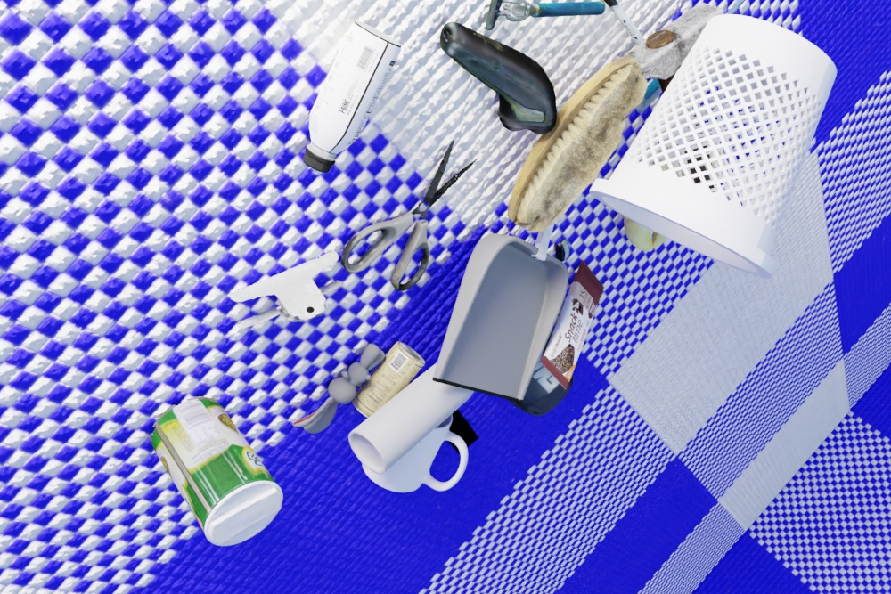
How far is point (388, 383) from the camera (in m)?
0.843
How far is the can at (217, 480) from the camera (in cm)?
70.0
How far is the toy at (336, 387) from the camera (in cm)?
82.8
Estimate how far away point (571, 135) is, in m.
0.766
